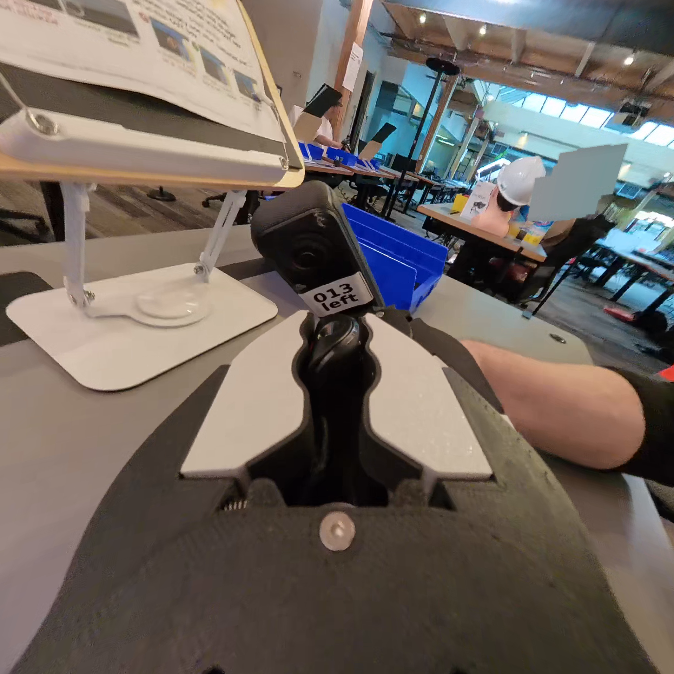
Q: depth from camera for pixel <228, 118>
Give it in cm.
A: About 27.0 cm.
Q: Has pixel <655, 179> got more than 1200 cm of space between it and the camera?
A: No.
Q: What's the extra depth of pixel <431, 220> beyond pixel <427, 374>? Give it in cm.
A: About 170.9 cm.
